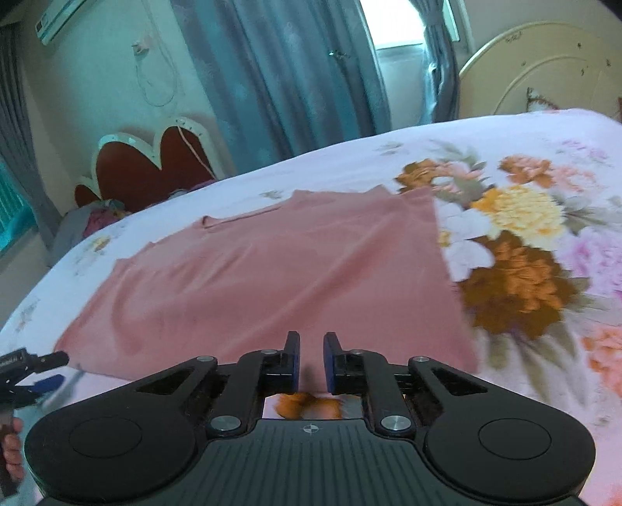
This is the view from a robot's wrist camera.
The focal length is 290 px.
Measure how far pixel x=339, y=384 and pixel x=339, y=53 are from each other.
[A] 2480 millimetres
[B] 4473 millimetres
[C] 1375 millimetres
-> C
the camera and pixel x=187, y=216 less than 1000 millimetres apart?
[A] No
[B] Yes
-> B
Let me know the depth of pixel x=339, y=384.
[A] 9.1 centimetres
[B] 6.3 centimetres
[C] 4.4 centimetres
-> A
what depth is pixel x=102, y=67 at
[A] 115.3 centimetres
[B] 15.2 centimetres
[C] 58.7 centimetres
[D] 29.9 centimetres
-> A
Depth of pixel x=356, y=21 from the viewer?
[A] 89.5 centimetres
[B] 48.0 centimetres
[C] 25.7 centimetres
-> A
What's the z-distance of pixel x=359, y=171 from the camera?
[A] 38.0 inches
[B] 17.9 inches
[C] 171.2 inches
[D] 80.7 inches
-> B
